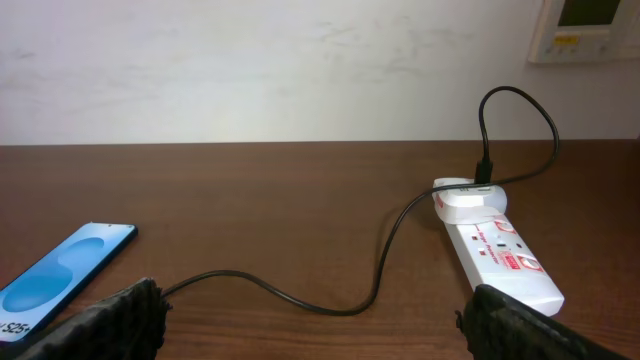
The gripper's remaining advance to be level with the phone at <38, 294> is sixteen centimetres.
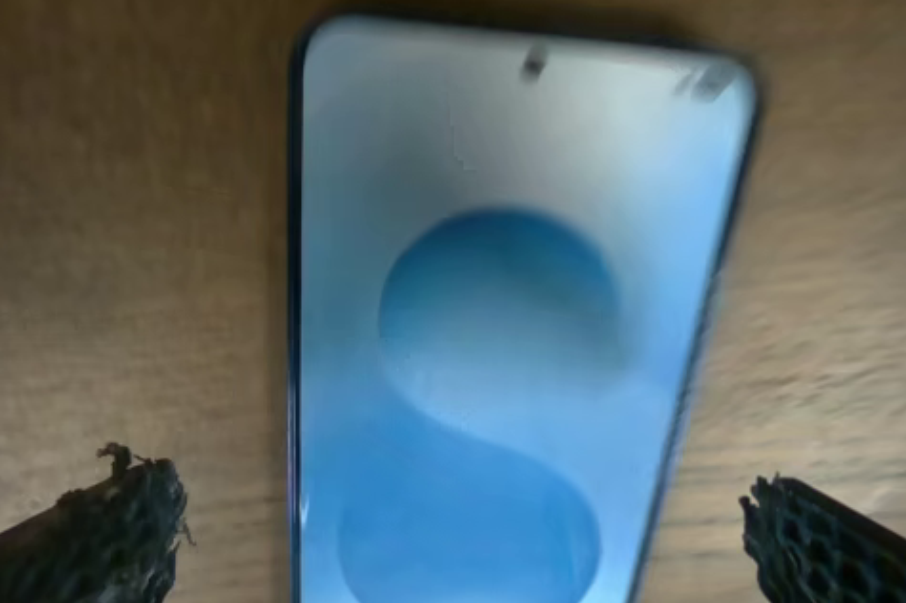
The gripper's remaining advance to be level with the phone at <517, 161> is three centimetres.
